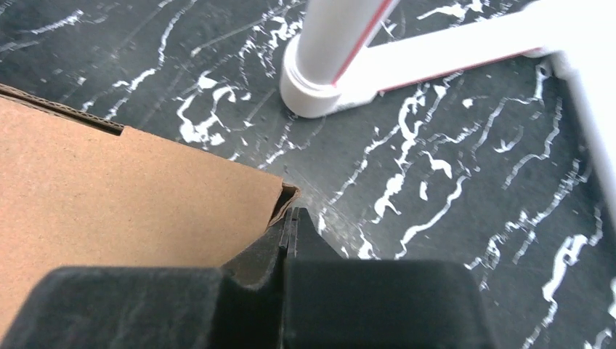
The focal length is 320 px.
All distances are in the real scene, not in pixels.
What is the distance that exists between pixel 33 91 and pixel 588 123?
335mm

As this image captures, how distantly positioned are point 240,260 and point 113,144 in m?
0.071

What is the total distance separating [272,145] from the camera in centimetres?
18.5

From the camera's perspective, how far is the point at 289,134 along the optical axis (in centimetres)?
18.7

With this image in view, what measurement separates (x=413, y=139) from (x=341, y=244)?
8.1 cm

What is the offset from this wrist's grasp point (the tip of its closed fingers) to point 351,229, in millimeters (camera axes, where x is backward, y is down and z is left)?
(-39, 13, -33)

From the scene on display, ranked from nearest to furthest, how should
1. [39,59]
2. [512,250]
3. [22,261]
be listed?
[22,261]
[39,59]
[512,250]

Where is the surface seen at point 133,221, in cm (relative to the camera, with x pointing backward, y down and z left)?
(-11.5, 1.6, 6.4)

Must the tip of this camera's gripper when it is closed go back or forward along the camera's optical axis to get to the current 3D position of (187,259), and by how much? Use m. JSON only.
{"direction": "back", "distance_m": 0.031}

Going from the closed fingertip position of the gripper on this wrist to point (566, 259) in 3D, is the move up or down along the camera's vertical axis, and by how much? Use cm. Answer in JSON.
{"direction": "down", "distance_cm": 3.8}

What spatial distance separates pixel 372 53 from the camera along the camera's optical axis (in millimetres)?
175

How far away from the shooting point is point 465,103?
20.8cm

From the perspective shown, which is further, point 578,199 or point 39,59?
point 578,199

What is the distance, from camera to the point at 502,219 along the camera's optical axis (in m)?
0.205

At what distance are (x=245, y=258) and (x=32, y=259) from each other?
0.079 metres

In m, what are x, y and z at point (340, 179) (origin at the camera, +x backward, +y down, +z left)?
(-0.190, 0.001, -0.019)

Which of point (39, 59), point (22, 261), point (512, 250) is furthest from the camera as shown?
point (512, 250)

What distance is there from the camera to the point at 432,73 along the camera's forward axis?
0.186 metres

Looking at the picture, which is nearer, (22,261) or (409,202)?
(22,261)

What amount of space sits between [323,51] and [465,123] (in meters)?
0.137

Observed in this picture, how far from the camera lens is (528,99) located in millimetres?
216

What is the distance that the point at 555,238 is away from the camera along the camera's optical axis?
0.210 meters

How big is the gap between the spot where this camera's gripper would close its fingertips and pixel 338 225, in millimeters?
47

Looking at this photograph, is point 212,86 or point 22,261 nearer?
point 22,261

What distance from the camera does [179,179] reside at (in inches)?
4.78

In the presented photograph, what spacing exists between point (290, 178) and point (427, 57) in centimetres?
10.6

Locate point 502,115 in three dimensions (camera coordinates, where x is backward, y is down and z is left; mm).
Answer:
(-212, -42, -131)
